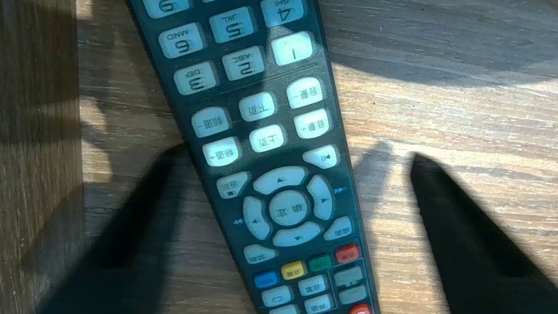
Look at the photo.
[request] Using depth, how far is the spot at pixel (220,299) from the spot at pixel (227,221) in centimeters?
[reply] About 5 cm apart.
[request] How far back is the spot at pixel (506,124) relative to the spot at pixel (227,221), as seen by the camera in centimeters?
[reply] I'd say 2 cm.
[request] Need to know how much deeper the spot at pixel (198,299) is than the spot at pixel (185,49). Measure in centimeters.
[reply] About 6 cm further away.
